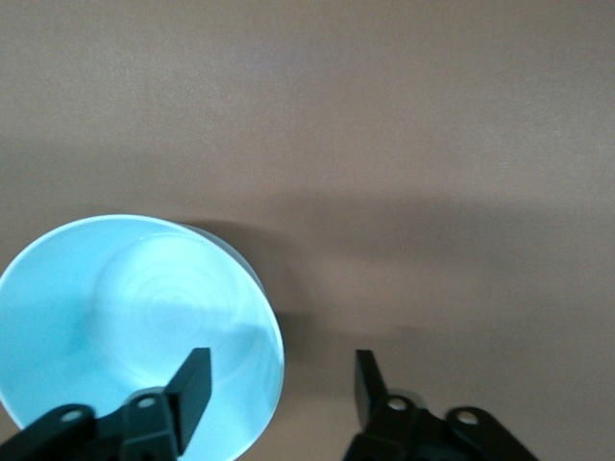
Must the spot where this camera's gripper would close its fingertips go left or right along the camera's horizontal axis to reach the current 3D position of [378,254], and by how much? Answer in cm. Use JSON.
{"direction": "right", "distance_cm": 4.5}

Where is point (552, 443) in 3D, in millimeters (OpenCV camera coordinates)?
(136, 119, 207)

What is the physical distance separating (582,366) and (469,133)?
0.141 meters

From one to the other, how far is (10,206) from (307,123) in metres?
0.151

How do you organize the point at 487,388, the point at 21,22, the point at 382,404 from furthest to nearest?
the point at 487,388
the point at 21,22
the point at 382,404

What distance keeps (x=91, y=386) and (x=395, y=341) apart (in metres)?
0.154

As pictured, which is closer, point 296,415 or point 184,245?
point 184,245

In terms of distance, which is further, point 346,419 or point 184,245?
point 346,419

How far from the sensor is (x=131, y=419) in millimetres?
106

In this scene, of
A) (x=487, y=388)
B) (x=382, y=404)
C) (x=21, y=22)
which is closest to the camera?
(x=382, y=404)

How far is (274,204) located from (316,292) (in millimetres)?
50

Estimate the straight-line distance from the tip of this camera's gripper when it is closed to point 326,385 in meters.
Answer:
0.047

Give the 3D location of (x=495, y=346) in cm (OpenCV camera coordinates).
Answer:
(9.8, 6.1, 19.6)

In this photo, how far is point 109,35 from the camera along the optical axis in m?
0.165

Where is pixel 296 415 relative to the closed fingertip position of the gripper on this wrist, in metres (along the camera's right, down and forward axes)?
(0.003, 0.041, 0.039)

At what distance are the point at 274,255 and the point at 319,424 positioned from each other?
3.89 inches

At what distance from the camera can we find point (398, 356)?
0.197 metres

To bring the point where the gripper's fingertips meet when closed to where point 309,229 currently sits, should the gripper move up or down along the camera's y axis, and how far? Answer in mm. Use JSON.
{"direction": "up", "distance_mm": 61}

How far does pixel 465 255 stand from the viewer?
0.611ft

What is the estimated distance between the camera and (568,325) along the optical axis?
194 millimetres

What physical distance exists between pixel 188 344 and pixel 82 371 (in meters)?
0.050

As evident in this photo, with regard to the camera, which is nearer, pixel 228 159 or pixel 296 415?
pixel 228 159

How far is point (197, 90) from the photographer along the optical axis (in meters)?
0.170

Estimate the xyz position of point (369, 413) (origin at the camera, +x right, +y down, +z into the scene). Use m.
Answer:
(0.019, 0.059, 0.120)

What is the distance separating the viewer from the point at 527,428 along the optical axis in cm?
20.5

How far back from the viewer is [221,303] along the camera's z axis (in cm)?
18.9

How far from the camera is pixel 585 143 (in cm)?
17.6
